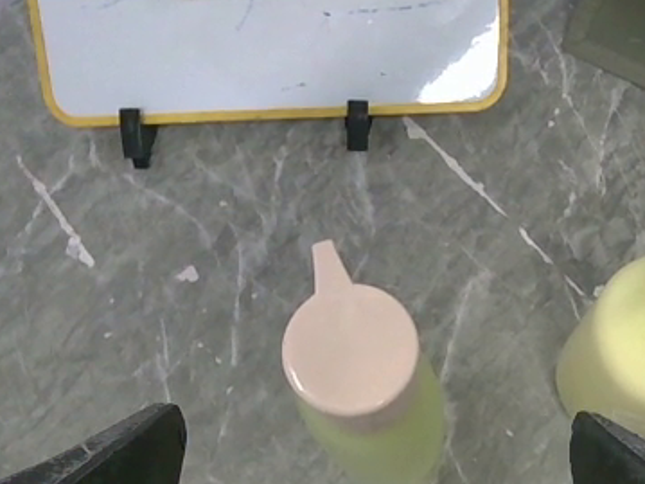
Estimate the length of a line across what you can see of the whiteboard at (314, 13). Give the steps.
True span ≈ 29.9 cm
Edges: (31, 13), (507, 13)
Span in the image = 507 - 31 = 476 px
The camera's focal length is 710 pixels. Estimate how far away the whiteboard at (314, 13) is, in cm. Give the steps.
Depth = focal length · true span / span in the image = 710 · 29.9 / 476 = 44.6 cm
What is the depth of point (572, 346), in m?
0.371
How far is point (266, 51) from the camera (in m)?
0.444
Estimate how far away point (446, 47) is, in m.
0.440
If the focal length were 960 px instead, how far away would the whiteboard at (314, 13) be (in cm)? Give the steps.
Depth = focal length · true span / span in the image = 960 · 29.9 / 476 = 60.3 cm
